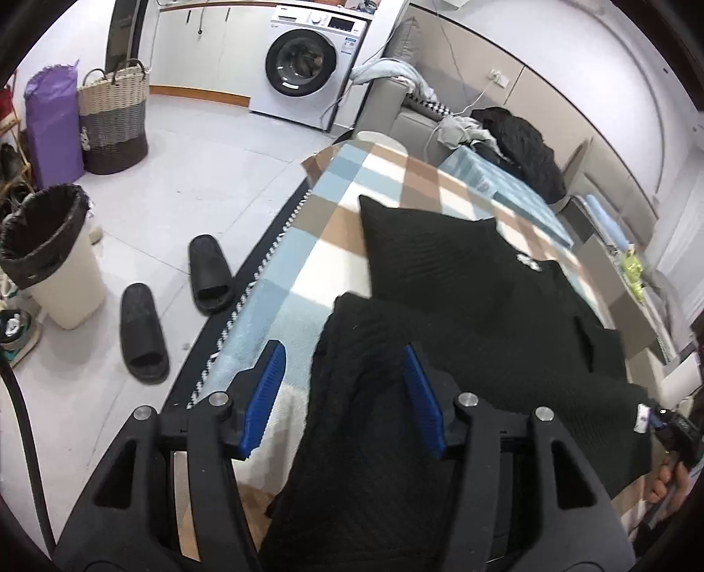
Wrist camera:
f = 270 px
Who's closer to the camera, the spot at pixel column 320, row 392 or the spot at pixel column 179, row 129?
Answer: spot at pixel column 320, row 392
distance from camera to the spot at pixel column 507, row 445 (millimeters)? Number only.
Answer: 59
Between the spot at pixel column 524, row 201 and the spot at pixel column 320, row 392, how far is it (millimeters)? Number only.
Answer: 1358
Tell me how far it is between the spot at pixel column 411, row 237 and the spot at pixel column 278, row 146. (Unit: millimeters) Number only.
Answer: 1508
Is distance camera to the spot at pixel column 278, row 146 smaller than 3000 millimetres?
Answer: Yes
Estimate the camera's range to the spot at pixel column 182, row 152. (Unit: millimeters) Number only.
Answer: 1159
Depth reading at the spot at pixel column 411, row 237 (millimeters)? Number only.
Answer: 251
